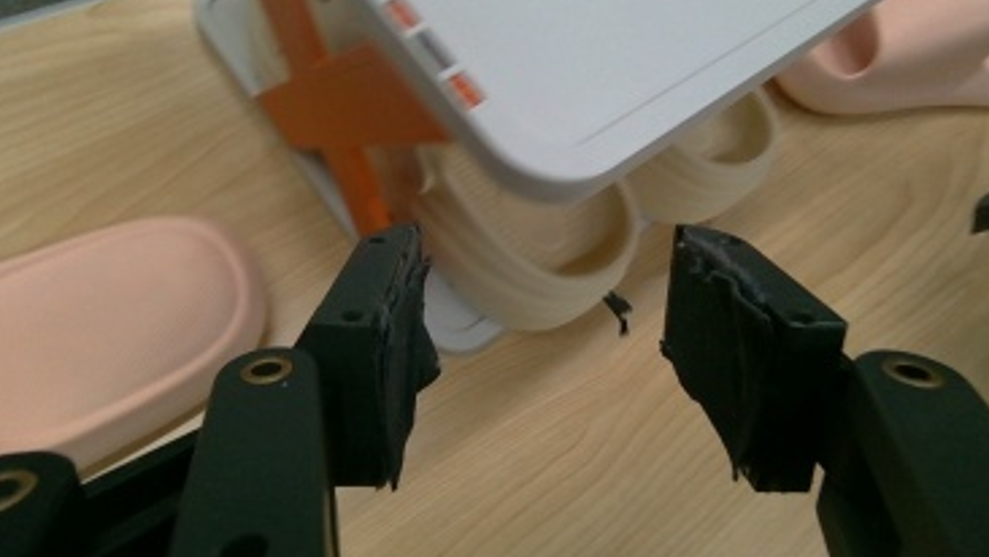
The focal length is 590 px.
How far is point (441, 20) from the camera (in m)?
0.15
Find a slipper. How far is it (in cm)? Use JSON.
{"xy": [77, 339], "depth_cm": 23.7}
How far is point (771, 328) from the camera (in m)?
0.07
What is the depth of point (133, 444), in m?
0.25
